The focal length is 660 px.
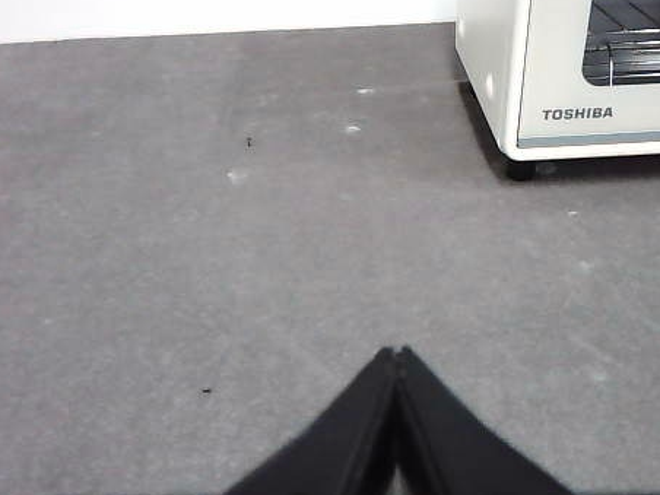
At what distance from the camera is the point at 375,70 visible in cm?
59.8

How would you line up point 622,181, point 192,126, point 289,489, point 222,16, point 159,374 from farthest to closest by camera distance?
1. point 222,16
2. point 192,126
3. point 622,181
4. point 159,374
5. point 289,489

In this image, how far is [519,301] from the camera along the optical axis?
322mm

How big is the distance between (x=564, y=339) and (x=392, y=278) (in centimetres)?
9.3

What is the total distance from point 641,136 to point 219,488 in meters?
0.305

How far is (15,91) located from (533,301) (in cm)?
48.4

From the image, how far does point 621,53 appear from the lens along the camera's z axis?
1.159 feet

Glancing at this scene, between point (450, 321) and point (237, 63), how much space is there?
1.327ft

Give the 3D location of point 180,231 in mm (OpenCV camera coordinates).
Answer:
(-86, -9, 394)

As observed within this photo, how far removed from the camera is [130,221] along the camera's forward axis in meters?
0.406

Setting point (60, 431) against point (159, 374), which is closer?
point (60, 431)

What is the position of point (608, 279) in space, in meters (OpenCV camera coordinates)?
(0.143, 0.017, 0.331)

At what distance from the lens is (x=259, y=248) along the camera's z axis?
0.374m

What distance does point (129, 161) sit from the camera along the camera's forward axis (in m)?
0.472

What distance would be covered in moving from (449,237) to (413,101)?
7.86 inches

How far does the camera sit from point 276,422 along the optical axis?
0.272 m

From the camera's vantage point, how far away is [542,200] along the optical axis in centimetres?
39.7

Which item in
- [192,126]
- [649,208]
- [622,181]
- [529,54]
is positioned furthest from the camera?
[192,126]

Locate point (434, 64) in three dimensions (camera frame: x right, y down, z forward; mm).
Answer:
(96, -168, 601)

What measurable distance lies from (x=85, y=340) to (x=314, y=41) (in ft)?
1.456

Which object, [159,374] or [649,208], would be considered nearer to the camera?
[159,374]

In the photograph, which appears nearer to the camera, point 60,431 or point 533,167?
point 60,431

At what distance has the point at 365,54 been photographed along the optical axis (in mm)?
632
